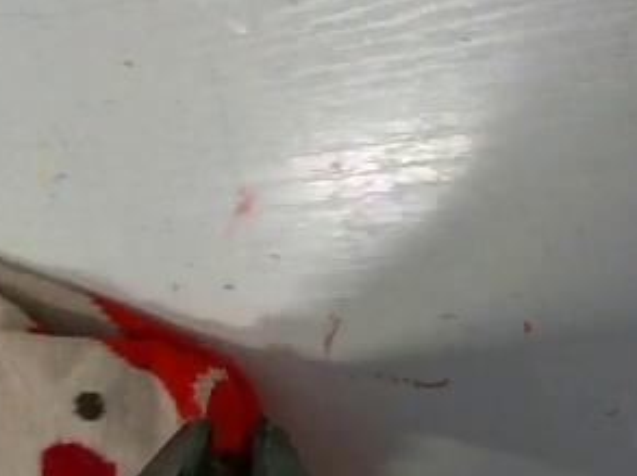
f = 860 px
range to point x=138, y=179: 15.5 centimeters
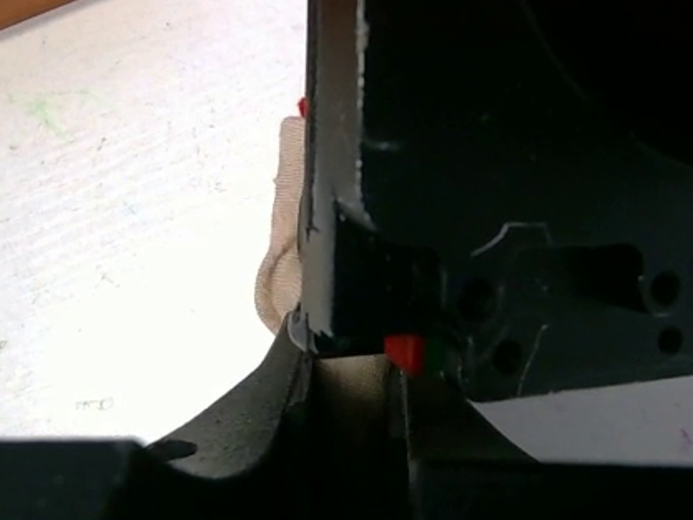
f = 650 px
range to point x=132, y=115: 18.6 centimeters
